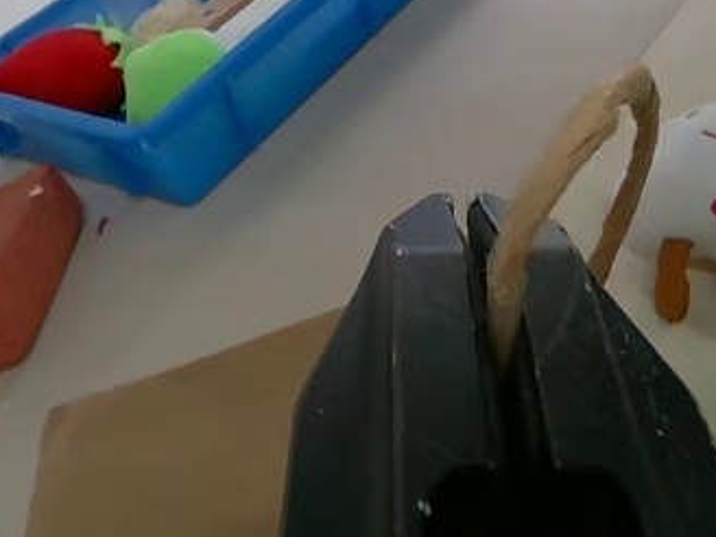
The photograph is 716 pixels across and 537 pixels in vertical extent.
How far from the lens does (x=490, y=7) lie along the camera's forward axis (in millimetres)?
522

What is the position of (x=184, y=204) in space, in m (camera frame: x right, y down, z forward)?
(-0.092, -0.035, 0.465)

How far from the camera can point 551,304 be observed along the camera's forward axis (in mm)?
70

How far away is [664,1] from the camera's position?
1.524ft

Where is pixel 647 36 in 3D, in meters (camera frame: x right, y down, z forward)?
(0.155, -0.124, 0.444)

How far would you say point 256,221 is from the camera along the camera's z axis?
0.438 metres

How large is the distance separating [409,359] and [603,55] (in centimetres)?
41.5

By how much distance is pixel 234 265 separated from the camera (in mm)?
420

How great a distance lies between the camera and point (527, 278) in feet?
0.239

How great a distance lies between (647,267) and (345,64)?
0.863ft

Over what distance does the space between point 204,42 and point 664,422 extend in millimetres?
456

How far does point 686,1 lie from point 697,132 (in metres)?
0.192

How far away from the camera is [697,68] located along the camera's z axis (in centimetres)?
40.8

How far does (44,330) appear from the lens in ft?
1.427

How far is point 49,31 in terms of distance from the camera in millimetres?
594

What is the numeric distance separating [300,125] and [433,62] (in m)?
0.086

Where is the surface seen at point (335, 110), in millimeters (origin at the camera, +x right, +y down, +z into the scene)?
(-12, -91, 490)

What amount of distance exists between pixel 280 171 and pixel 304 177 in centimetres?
1.8
